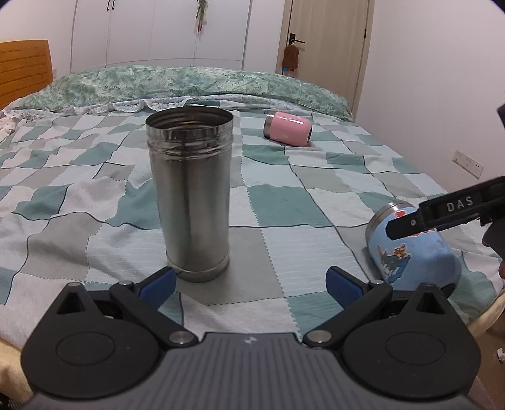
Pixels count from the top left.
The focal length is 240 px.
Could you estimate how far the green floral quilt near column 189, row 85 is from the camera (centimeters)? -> 85.6 cm
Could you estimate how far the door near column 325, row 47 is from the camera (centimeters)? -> 176.7 cm
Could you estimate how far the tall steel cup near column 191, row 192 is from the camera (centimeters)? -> 15.6 cm
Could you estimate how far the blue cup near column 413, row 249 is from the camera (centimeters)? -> 18.1 cm
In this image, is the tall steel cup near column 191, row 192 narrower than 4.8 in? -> Yes
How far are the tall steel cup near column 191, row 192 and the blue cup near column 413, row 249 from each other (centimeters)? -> 20.0 cm
